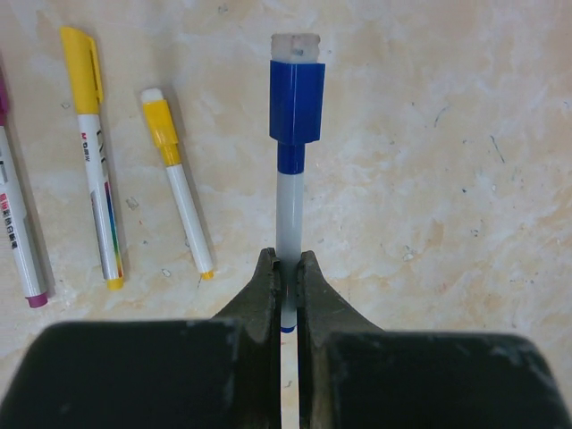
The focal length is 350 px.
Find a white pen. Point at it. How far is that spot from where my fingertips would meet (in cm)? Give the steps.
Where the fingertips would meet: pixel (292, 260), depth ≈ 14.9 cm
White pen: pixel (155, 107), depth ≈ 18.6 cm
Forward = object depth - fingertip depth = 18.6 - 14.9 = 3.7 cm
Right of the fingertips ≈ -7.3 cm
Down from the fingertips ≈ -7.7 cm
Total distance = √(forward² + right² + down²) = √(3.7² + (-7.3)² + (-7.7)²) = 11.2 cm
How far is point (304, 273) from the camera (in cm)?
11.6
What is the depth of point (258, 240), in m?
0.227
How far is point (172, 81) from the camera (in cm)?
19.6
